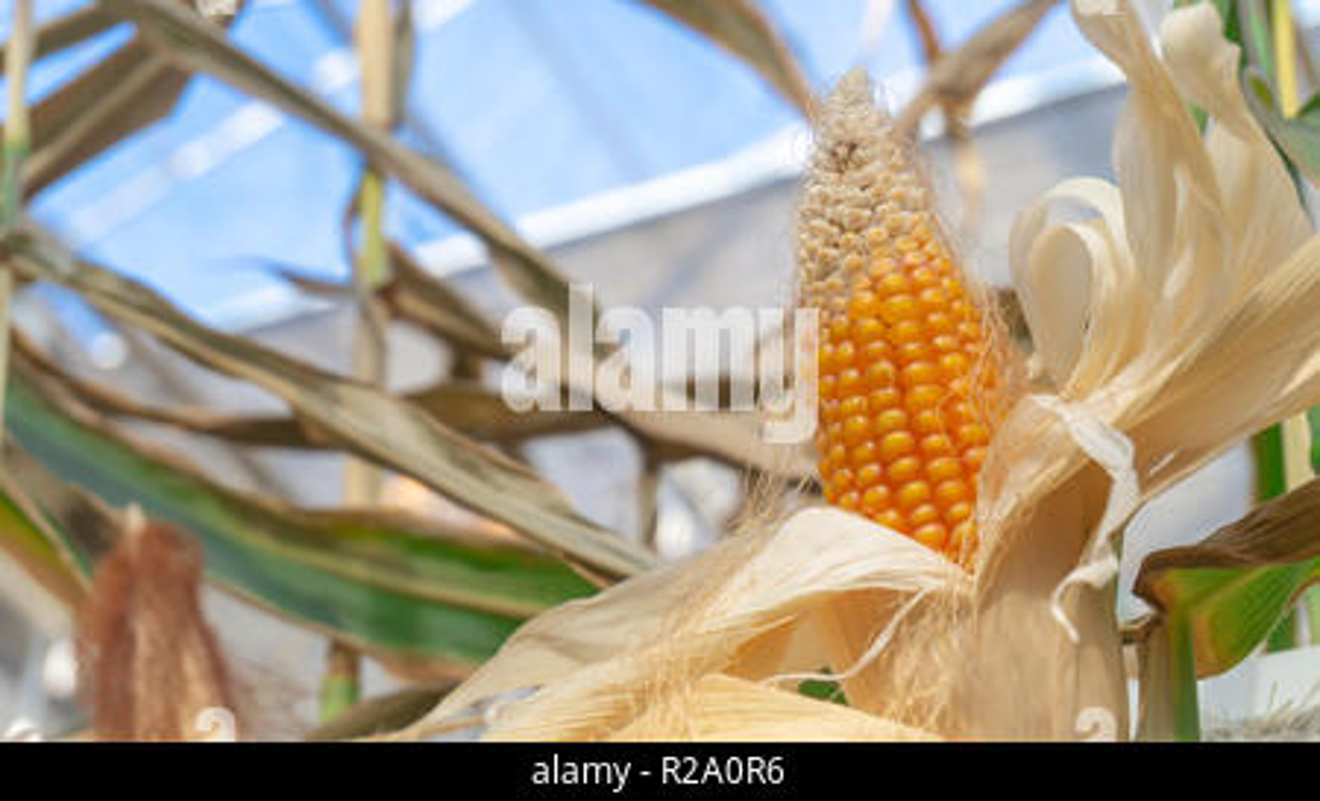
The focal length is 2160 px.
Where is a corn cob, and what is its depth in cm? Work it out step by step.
Position in the image: (893, 333)
Edge pixels: (846, 80), (928, 544)
Size in the image = sqrt((928 - 846)^2 + (544 - 80)^2) = 471 px
Real size ≈ 12.0 cm
Distance from the camera = focal length * real size / size in the image = 2160 * 12.0 / 471 = 55.0 cm
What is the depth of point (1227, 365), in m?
0.522
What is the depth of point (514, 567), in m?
0.778
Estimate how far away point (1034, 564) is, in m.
0.526
